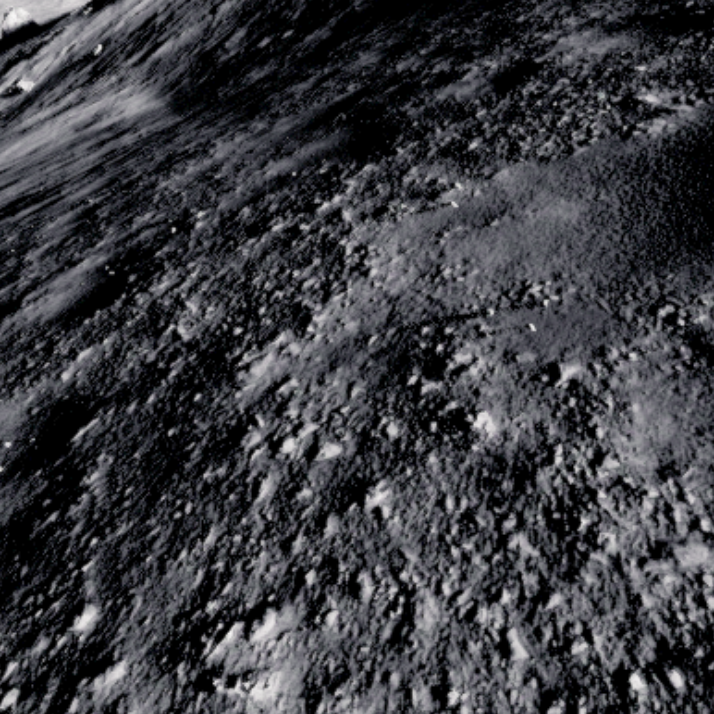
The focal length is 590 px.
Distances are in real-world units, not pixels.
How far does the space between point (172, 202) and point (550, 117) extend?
2975mm

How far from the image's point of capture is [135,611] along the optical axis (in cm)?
143

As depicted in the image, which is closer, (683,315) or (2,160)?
(683,315)

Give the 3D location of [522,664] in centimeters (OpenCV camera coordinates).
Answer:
(28, 53, 113)

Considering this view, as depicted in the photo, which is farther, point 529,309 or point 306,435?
point 529,309

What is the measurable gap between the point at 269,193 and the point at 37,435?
2376 millimetres

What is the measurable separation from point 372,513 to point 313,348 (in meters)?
0.80

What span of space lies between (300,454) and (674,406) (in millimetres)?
940

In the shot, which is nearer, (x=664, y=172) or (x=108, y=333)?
(x=664, y=172)

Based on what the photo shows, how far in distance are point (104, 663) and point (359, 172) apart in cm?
304

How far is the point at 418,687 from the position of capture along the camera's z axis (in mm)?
1143

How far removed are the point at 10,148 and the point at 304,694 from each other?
18.0 m

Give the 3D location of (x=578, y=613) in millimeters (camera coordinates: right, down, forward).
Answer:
(392, 460, 1181)

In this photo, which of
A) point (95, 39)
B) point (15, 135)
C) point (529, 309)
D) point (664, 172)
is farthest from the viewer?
point (95, 39)

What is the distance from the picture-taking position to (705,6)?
417 centimetres

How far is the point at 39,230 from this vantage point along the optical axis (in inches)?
225

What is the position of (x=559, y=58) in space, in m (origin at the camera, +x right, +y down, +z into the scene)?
(1.44, -2.17, 4.34)

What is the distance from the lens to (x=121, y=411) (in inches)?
86.0

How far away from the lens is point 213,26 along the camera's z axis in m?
19.7

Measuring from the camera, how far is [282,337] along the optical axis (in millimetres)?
2276

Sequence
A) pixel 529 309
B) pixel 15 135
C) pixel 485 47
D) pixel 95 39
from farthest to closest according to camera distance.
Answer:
1. pixel 95 39
2. pixel 15 135
3. pixel 485 47
4. pixel 529 309

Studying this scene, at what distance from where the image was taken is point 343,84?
6881 mm

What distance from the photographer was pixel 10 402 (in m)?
2.52
